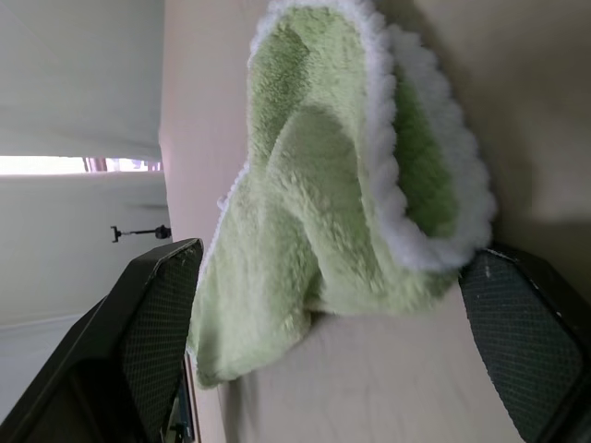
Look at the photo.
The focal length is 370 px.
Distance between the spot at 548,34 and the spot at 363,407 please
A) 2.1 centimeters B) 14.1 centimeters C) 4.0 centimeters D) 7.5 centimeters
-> B
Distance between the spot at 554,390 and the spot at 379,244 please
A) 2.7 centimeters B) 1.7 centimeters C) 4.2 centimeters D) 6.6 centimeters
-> C
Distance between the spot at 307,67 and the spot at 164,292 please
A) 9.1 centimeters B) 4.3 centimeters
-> A
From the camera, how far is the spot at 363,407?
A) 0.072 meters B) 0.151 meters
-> B
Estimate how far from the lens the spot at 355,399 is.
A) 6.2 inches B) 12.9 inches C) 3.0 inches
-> A
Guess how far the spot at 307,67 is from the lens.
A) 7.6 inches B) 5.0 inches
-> B
